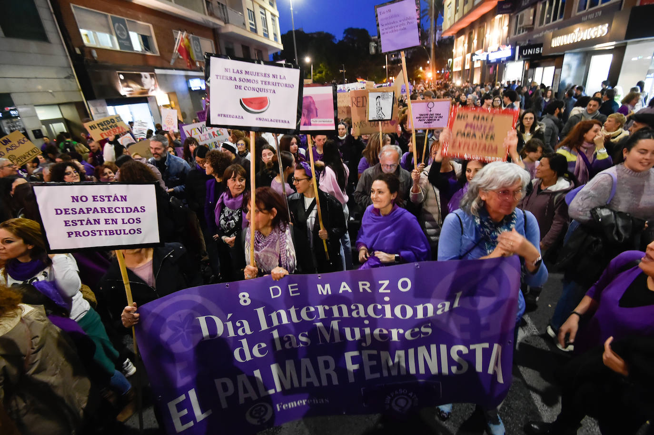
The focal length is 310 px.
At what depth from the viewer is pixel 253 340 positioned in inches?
78.8

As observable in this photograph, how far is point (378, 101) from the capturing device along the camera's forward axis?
4930mm

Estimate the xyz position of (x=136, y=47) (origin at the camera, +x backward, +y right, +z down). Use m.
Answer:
(-16.58, -10.32, -9.21)

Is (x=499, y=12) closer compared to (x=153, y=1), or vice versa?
(x=153, y=1)

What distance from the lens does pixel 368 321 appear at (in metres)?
2.01

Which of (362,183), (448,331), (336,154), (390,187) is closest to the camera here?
(448,331)

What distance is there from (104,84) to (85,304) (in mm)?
15841

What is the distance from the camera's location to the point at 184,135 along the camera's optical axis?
8.12 meters

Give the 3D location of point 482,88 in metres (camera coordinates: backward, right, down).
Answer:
(-24.59, 12.48, -10.38)

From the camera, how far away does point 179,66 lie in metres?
19.8

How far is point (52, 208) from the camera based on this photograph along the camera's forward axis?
5.70 feet

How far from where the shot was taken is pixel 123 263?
193 centimetres

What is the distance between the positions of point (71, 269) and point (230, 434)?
5.95 feet

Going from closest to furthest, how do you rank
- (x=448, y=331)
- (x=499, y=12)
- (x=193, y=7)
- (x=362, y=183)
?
1. (x=448, y=331)
2. (x=362, y=183)
3. (x=193, y=7)
4. (x=499, y=12)

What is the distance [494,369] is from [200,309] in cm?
198

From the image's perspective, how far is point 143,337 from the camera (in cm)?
189

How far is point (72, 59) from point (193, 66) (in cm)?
889

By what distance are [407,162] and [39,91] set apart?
14275 millimetres

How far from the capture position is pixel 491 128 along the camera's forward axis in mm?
2863

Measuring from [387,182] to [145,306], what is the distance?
199 centimetres

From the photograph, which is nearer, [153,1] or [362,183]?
[362,183]

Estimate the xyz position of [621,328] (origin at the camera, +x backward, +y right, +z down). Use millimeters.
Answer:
(-1747, 1682, 634)

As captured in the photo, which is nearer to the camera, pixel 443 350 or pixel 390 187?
pixel 443 350
